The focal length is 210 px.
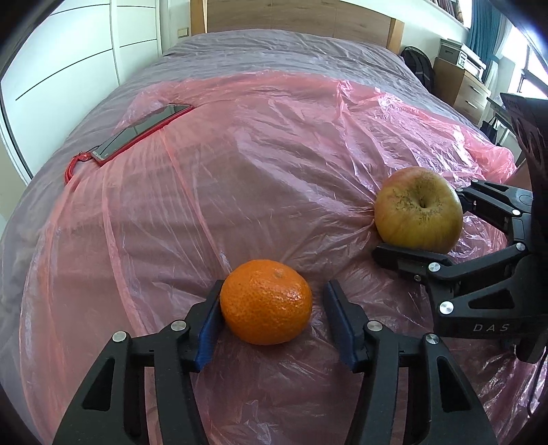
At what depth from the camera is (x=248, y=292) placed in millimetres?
85

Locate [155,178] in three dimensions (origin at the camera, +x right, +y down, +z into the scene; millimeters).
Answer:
(-94, -42, 142)

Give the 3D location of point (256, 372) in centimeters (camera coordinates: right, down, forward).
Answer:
(-0.9, 6.8, 8.5)

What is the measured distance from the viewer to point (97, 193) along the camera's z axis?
0.133 meters

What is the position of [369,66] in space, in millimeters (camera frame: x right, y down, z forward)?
(422, -736, 656)

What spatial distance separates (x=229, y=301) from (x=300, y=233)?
2.33 inches

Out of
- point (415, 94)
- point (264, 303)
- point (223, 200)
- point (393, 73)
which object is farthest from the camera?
point (393, 73)

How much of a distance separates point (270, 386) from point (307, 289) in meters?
0.054

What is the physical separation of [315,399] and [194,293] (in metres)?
0.084

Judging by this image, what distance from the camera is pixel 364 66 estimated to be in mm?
637

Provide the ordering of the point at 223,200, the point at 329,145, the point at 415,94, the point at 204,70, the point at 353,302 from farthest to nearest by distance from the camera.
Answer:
the point at 415,94 → the point at 204,70 → the point at 329,145 → the point at 223,200 → the point at 353,302

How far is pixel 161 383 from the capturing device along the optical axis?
4.4cm

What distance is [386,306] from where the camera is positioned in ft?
0.349

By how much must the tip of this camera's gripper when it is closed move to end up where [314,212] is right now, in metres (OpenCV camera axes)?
(0.026, -0.047, 0.005)

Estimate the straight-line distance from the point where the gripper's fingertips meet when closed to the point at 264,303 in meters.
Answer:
0.048

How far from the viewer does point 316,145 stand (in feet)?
0.548

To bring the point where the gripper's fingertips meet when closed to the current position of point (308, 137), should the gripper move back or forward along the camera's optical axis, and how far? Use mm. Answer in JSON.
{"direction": "forward", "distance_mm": 42}

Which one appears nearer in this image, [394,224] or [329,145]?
[394,224]

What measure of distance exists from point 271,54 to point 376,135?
671 millimetres

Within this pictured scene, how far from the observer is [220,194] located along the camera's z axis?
0.135 metres

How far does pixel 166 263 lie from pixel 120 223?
0.053 m

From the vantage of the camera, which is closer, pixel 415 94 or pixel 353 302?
pixel 353 302

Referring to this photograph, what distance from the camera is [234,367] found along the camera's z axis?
0.084 m

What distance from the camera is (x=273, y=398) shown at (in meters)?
0.080

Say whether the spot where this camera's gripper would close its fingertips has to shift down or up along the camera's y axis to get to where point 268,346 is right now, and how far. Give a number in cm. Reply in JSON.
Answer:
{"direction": "down", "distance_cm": 2.2}

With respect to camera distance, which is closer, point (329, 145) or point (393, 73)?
point (329, 145)

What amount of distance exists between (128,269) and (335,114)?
23.3cm
